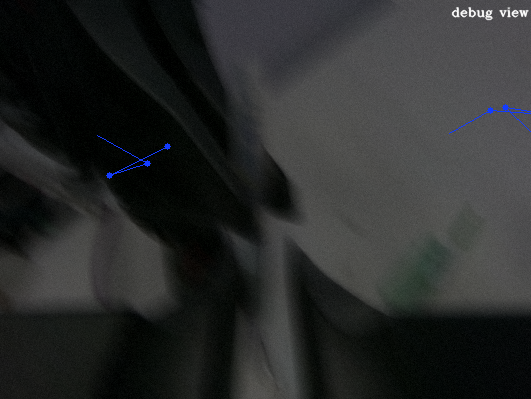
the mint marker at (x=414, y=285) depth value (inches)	13.0
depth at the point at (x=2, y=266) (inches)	28.1
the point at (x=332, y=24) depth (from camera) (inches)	26.0
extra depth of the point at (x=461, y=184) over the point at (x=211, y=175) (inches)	10.4
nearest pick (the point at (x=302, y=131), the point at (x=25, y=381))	point at (x=25, y=381)
